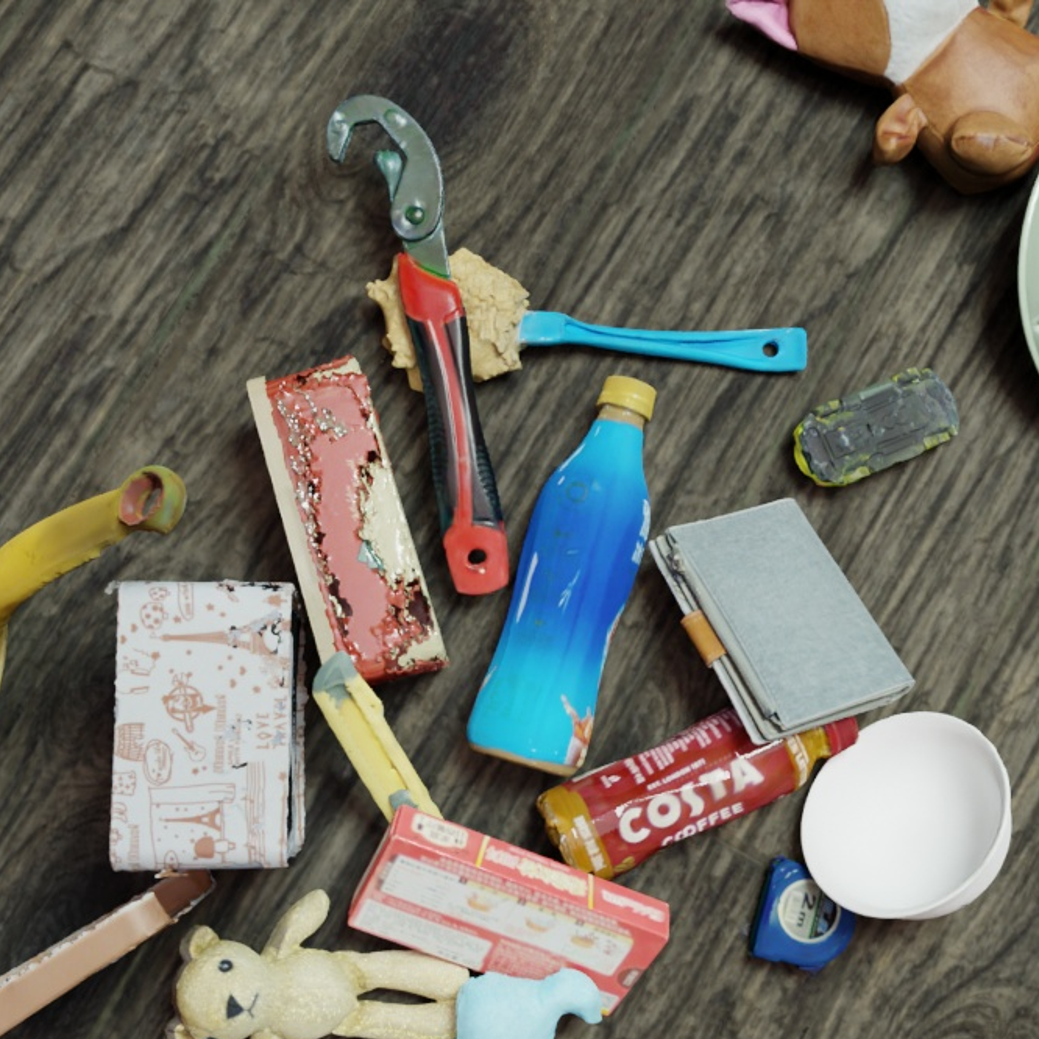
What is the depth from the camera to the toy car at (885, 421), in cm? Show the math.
Edge pixels: (794, 462), (952, 397)
Actual size parallel to the image plane ≈ 9.9 cm
Size in the image = √((952 − 794)² + (462 − 397)²) = 171 px
Focal length ≈ 1430 px
Distance from the camera = focal length × actual size ÷ size in the image = 1430 × 9.9 ÷ 171 = 82.8 cm
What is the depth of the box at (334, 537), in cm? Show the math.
Edge pixels: (300, 372), (390, 679)
Actual size parallel to the image plane ≈ 16.9 cm
Size in the image = √((390 − 300)² + (679 − 372)²) = 320 px
Distance from the camera = focal length × actual size ÷ size in the image = 1430 × 16.9 ÷ 320 = 75.5 cm
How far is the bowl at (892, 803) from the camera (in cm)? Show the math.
Edge pixels: (799, 819), (1012, 818)
Actual size parallel to the image plane ≈ 11.5 cm
Size in the image = √((1012 − 799)² + (819 − 818)²) = 213 px
Distance from the camera = focal length × actual size ÷ size in the image = 1430 × 11.5 ÷ 213 = 77.2 cm
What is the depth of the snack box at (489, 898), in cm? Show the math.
Edge pixels: (370, 863), (651, 965)
Actual size parallel to the image plane ≈ 15.5 cm
Size in the image = √((651 − 370)² + (965 − 863)²) = 299 px
Distance from the camera = focal length × actual size ÷ size in the image = 1430 × 15.5 ÷ 299 = 74.1 cm
